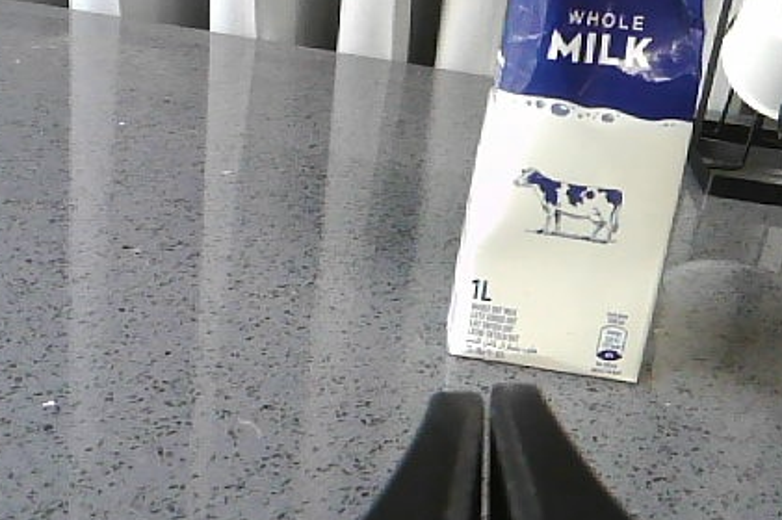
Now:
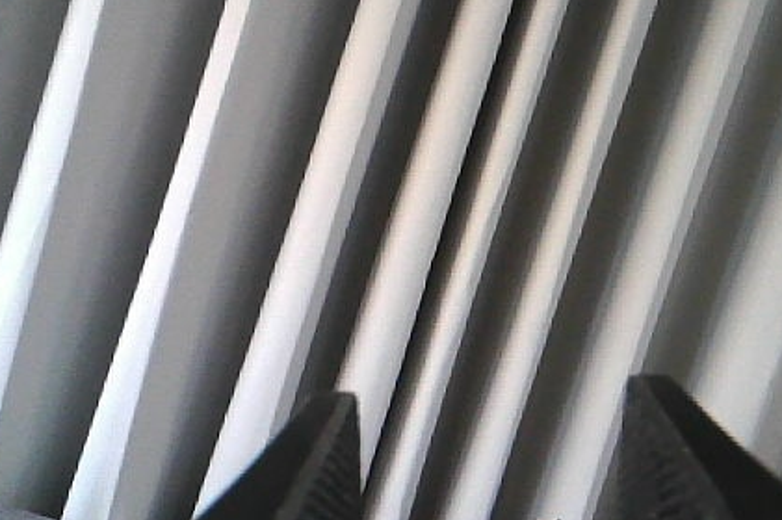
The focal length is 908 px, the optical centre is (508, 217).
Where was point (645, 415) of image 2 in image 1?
on the gripper
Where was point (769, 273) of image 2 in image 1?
out of view
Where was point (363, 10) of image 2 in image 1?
out of view
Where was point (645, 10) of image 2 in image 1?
out of view
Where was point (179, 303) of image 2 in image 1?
out of view
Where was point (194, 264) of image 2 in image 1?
out of view
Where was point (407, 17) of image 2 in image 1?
out of view
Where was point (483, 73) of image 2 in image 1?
out of view
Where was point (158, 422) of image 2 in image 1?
out of view
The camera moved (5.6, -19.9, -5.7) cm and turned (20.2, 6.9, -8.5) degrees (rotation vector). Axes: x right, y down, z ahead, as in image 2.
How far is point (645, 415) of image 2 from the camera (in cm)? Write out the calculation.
Same point in image 1: it moves with the camera, so can't triangulate
Estimated depth ≈ 11.1 cm
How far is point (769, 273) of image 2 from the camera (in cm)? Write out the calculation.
Same point in image 1: out of view, so can't triangulate
Estimated depth ≈ 82.1 cm
